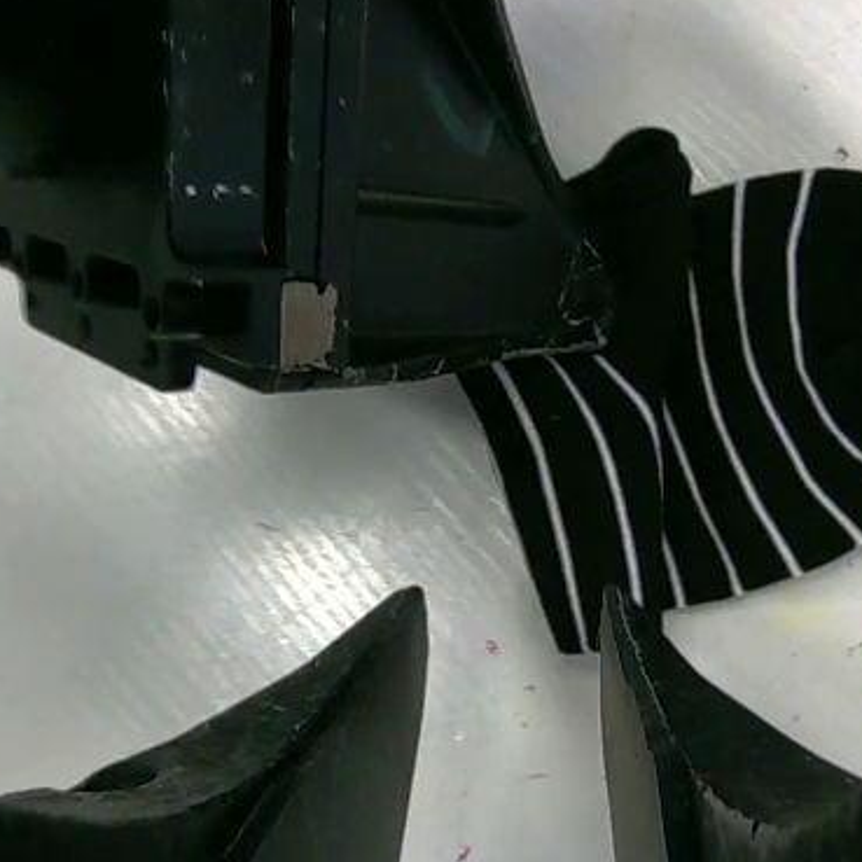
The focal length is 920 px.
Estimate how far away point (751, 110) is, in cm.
19.4
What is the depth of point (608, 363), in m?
0.18
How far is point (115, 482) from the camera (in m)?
0.20
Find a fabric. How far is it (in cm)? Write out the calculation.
Position in the image: (811, 360)
Edge pixels: (679, 147), (828, 560)
Size in the image = sqrt((828 - 679)^2 + (560 - 147)^2) = 439 px
Real size: about 8.7 cm
Distance = focal length * real size / size in the image = 920 * 8.7 / 439 = 18.2 cm
